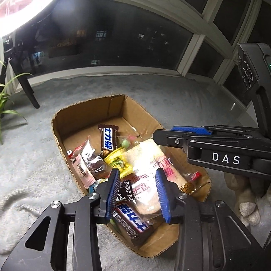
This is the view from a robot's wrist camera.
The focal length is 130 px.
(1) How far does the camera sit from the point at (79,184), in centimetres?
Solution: 13.4 centimetres
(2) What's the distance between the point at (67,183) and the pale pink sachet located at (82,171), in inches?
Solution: 1.9 inches
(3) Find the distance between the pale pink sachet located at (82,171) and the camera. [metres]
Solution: 0.166 metres
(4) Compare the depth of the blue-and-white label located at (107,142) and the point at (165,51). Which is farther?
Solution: The point at (165,51)
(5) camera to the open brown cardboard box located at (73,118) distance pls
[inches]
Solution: 8.9 inches
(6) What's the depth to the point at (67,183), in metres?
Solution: 0.180 metres
